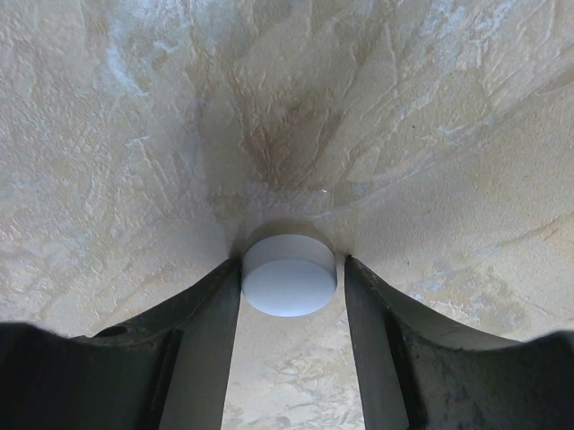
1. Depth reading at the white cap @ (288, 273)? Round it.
About 0.13 metres.
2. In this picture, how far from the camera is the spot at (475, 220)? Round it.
About 0.14 metres.
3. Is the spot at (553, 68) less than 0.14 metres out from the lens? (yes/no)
Yes.
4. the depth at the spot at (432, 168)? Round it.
About 0.12 metres.
